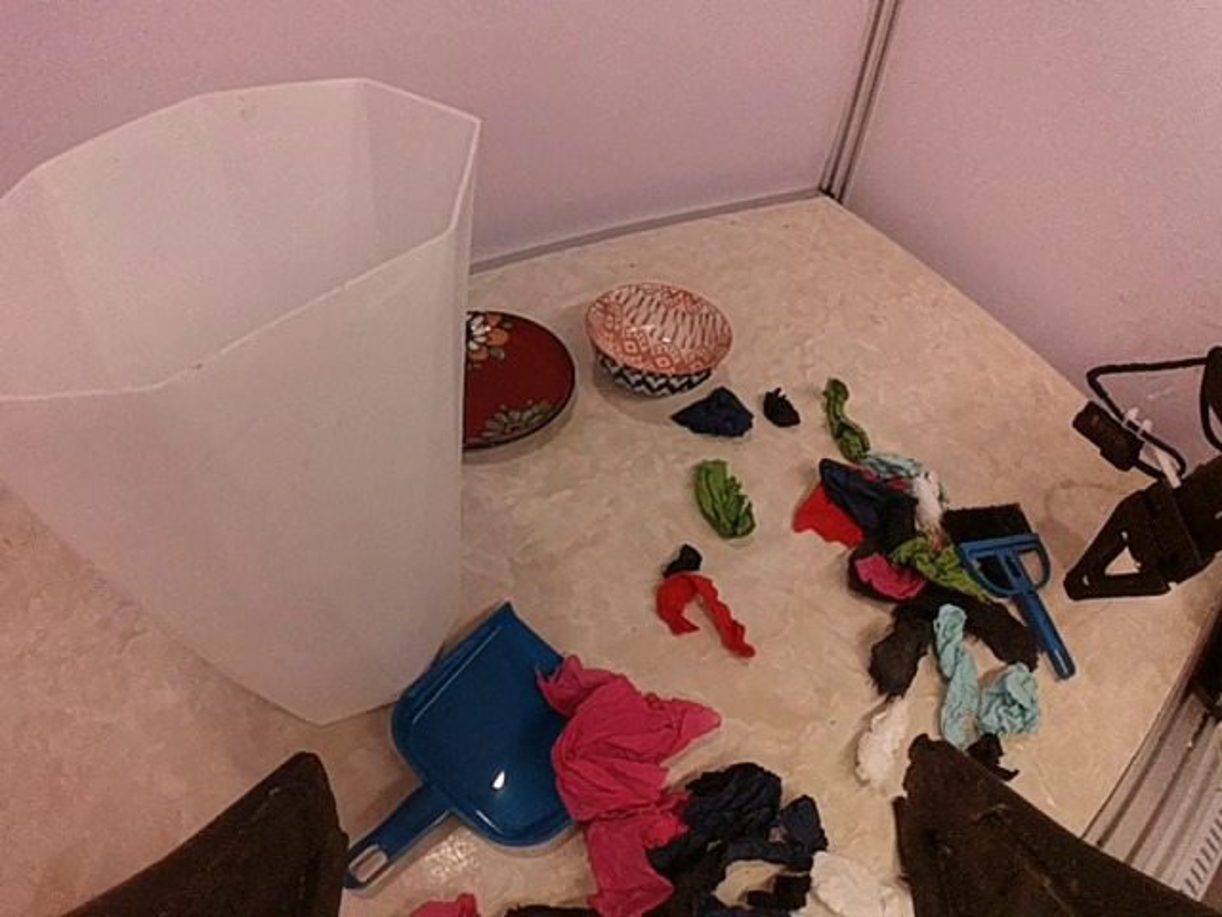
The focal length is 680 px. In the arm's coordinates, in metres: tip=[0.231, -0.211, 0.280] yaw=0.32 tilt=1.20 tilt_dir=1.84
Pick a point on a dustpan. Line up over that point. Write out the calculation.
Dustpan: at (478, 730)
Spot straight below the gripper: (562, 912)
Error right in the picture ≈ -0.050 m
Error up in the picture ≈ 0.102 m
Picture right, in the arm's axes = (cos(yaw), sin(yaw)) = (cos(0.32), sin(0.32)) = (0.949, 0.315)
Picture up, in the arm's axes = (-sin(yaw), cos(yaw)) = (-0.315, 0.949)
Move = error right * picture right + error up * picture up = -0.050 * (0.949, 0.315) + 0.102 * (-0.315, 0.949) = (-0.080, 0.081) m
New position = tip + move = (0.231, -0.211) + (-0.080, 0.081) = (0.151, -0.130) m
Length of the move = sqrt((-0.080)^2 + 0.081^2) = 0.114 m
Lined up already (within 0.02 m)? 0.114 >= 0.02, so no
